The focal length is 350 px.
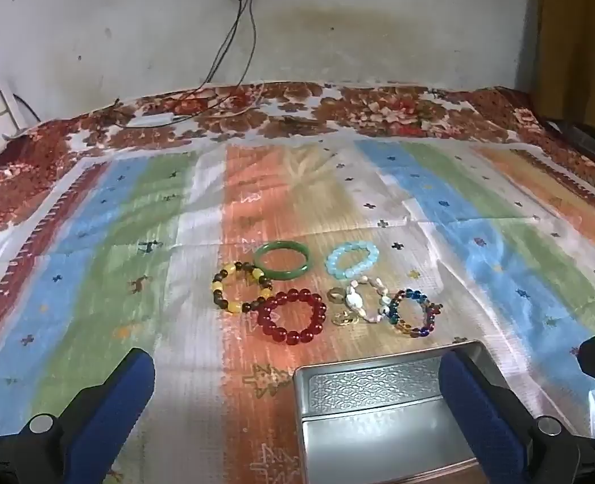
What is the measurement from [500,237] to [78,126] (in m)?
1.179

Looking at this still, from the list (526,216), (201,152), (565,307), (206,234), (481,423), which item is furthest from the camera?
(201,152)

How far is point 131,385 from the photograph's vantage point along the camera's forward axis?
0.293ft

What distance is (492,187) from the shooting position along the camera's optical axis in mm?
658

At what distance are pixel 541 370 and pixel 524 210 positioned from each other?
1.335 ft

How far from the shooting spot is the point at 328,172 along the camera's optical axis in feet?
2.198

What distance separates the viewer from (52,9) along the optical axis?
0.785 metres

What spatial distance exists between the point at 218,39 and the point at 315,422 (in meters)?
1.133

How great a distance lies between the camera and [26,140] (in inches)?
32.97

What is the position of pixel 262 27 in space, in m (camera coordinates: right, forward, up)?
(-0.114, 0.998, 0.709)

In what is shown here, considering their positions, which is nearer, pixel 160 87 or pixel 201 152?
pixel 201 152

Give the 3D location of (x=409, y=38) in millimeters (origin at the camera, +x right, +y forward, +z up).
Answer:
(405, 1075, 745)

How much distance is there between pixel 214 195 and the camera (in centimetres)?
59.1

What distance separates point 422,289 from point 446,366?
307 millimetres

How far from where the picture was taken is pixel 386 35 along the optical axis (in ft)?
3.488

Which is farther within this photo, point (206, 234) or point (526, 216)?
point (526, 216)

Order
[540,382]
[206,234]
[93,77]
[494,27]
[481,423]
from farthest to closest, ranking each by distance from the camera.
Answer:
1. [494,27]
2. [93,77]
3. [206,234]
4. [540,382]
5. [481,423]

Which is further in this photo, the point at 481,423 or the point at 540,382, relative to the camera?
the point at 540,382

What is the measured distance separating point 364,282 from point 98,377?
0.998 feet

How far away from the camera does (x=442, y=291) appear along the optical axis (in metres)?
0.385

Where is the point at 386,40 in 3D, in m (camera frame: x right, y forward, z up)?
(0.316, 1.076, 0.721)

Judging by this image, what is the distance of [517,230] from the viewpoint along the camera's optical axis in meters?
0.512

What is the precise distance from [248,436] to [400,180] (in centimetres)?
53.9
